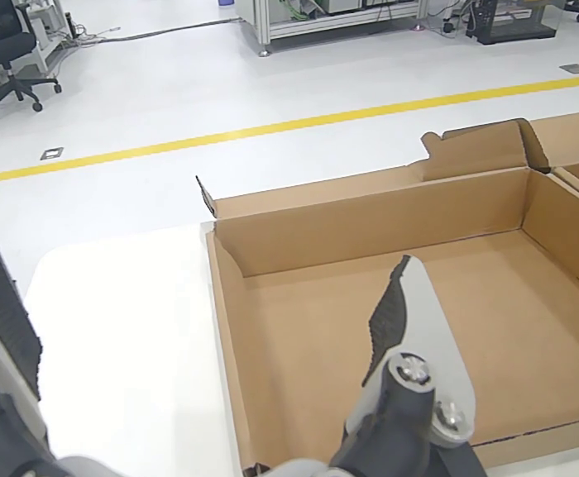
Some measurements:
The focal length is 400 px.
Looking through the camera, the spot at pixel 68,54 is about 3.37 m away.
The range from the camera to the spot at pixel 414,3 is 3.11 m.
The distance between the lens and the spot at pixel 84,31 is 3.67 m.
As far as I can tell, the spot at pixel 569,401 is 0.32 m from the camera.
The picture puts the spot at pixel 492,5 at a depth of 2.77 m.
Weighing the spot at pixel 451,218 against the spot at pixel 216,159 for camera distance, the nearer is the spot at pixel 451,218.
